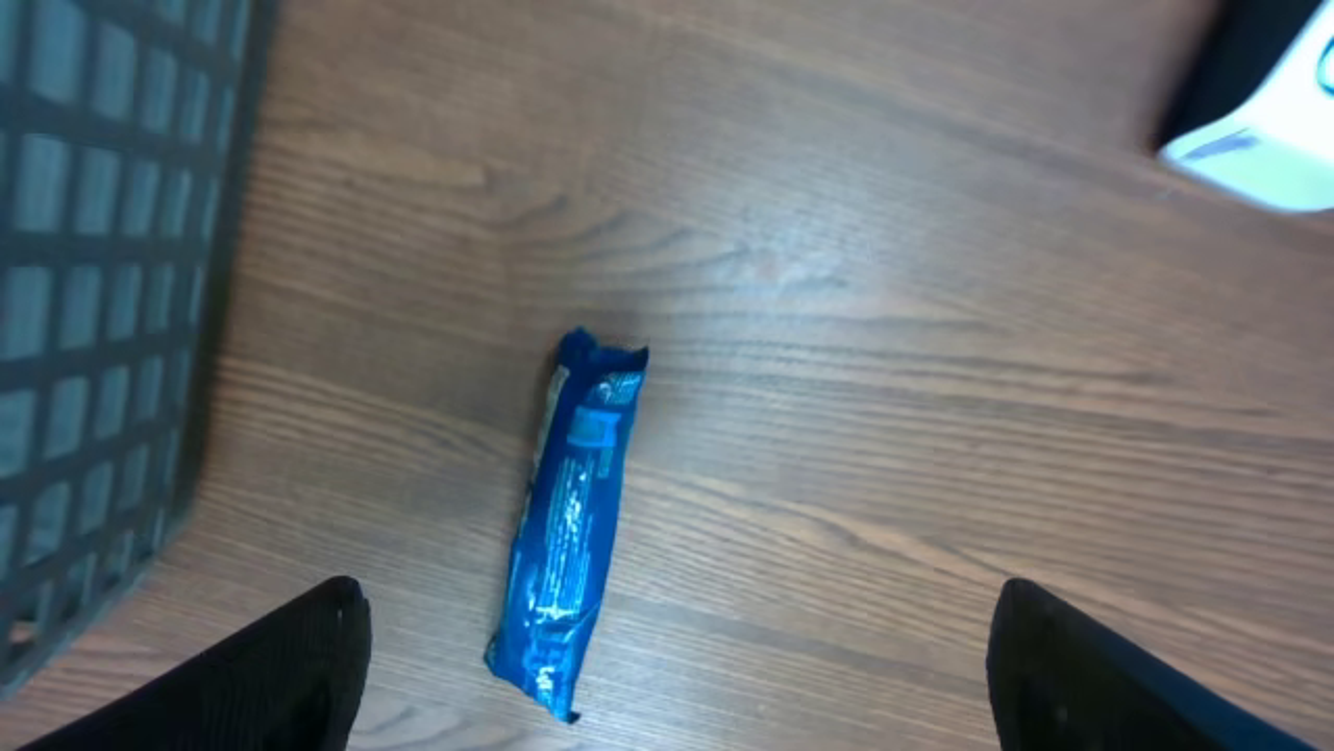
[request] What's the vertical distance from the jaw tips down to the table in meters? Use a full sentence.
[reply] The fingertips are 0.254 metres off the table.
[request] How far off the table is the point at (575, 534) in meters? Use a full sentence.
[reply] The point at (575, 534) is 0.040 metres above the table.
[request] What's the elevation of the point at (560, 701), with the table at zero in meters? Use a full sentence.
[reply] The point at (560, 701) is 0.039 metres above the table.
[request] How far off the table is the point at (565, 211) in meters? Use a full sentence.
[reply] The point at (565, 211) is 0.000 metres above the table.
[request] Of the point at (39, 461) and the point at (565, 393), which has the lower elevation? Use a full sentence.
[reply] Of the point at (39, 461) and the point at (565, 393), the point at (565, 393) is lower.
